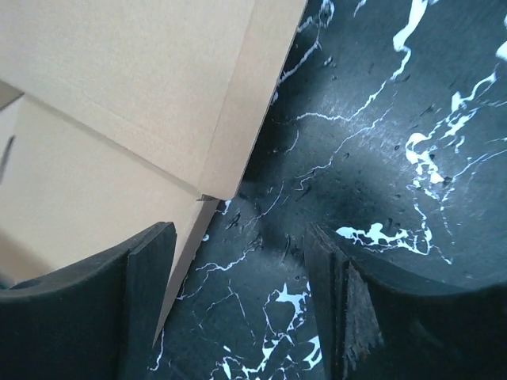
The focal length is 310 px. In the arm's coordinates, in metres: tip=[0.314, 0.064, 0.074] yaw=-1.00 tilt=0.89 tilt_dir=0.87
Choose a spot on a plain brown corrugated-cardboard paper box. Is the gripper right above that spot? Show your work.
Plain brown corrugated-cardboard paper box: at (154, 90)
Spot straight below the gripper: (270, 214)
Offset right in the image ~ -0.062 m
Offset up in the image ~ 0.075 m
Image right, in the arm's axes = (cos(yaw), sin(yaw)) = (cos(-1.00), sin(-1.00)) = (0.540, -0.841)
Image up, in the arm's axes = (-sin(yaw), cos(yaw)) = (0.841, 0.540)
Move = offset right * image right + offset up * image up = -0.062 * (0.540, -0.841) + 0.075 * (0.841, 0.540) = (0.030, 0.093) m
Target = tip + move = (0.314, 0.064) + (0.030, 0.093) = (0.344, 0.157) m
Length of the move = sqrt(0.030**2 + 0.093**2) = 0.098 m
Lined up (within 0.02 m)? 0.098 >= 0.02, so no
